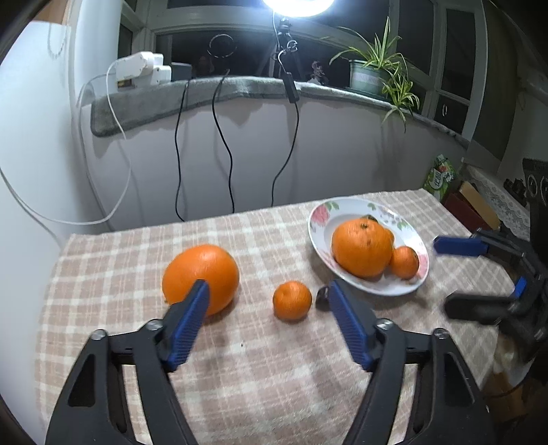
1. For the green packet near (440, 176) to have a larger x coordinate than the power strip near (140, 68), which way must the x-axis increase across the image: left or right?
right
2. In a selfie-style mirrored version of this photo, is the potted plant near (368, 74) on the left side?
yes
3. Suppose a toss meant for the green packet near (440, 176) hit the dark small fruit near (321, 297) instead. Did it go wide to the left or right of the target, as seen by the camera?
left
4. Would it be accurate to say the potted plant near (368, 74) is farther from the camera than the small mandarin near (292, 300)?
yes
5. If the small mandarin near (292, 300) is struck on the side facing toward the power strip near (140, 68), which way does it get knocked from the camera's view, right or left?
right
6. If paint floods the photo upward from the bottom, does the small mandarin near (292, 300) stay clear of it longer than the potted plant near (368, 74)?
no
